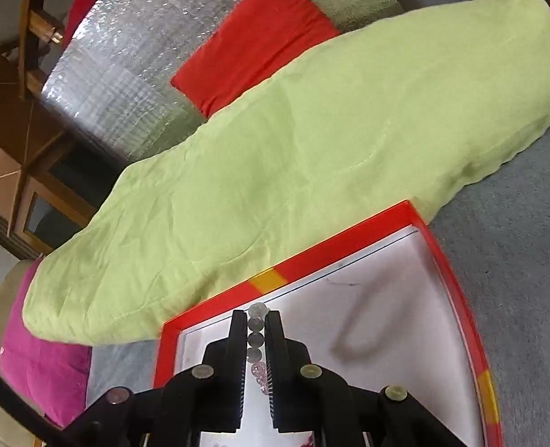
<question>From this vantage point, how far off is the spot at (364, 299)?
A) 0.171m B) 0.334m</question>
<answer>A</answer>
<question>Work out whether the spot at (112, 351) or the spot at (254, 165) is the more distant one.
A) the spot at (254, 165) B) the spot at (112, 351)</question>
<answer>B</answer>
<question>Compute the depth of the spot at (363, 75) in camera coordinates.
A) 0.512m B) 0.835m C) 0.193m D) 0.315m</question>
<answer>C</answer>
